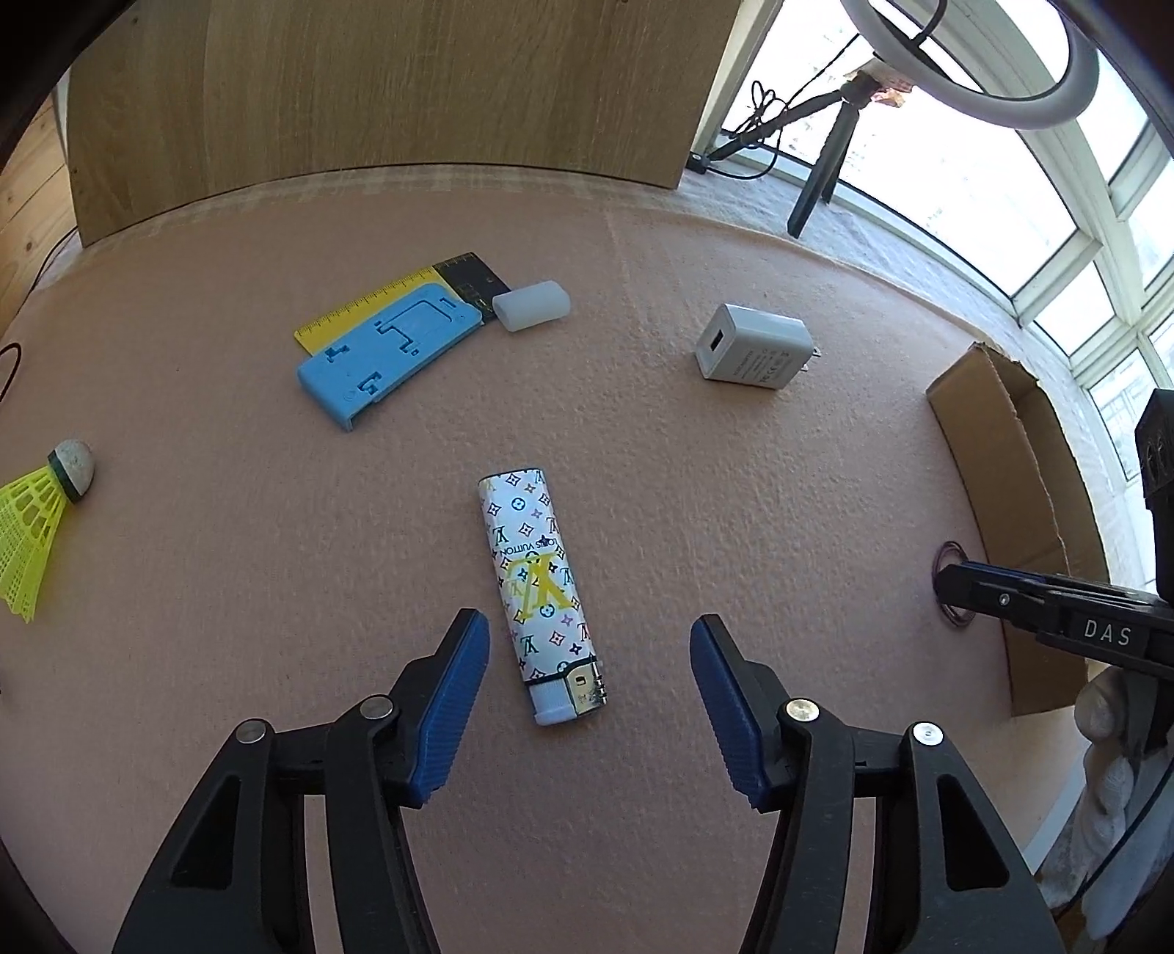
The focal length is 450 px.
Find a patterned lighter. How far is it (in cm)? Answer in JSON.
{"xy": [539, 587], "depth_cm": 13.6}
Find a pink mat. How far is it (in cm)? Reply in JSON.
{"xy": [219, 587], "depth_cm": 11.5}
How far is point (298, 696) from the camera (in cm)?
11.1
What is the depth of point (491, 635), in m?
0.14
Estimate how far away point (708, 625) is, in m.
0.10
